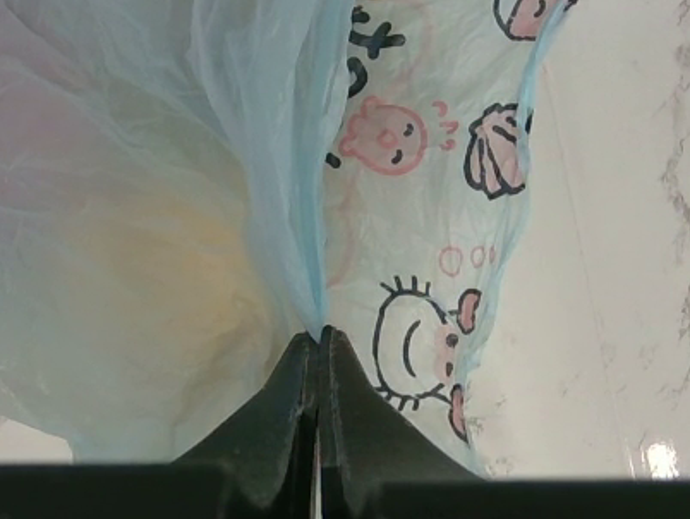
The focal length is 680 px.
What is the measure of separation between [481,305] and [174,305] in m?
0.136

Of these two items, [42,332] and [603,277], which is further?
[603,277]

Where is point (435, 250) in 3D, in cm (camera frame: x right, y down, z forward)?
(3.9, -0.4, 29.6)

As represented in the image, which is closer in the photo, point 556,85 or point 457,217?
point 457,217

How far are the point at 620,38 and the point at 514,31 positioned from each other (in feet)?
0.265

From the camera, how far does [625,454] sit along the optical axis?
1.265 ft

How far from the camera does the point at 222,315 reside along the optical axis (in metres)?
0.298

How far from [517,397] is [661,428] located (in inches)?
3.77

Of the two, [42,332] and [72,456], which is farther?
[72,456]

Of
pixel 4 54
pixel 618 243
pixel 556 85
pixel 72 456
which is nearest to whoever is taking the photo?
pixel 4 54

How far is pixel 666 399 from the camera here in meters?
0.386

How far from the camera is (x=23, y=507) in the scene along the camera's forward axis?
0.032 metres

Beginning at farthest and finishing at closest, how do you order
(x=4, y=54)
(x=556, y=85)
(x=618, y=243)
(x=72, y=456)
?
(x=618, y=243)
(x=556, y=85)
(x=72, y=456)
(x=4, y=54)

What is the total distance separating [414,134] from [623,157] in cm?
12.7

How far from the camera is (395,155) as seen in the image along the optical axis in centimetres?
29.7

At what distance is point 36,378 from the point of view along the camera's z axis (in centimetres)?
29.5

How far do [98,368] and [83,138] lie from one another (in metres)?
0.101

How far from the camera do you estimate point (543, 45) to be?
0.970 ft

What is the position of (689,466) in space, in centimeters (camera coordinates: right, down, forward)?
(20.2, 12.2, 39.8)

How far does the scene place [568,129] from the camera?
1.128ft

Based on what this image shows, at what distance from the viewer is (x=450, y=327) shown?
0.968 ft

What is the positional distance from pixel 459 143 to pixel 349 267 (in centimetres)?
7.3

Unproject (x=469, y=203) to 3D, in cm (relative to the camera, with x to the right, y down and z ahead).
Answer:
(5.4, -2.4, 29.7)
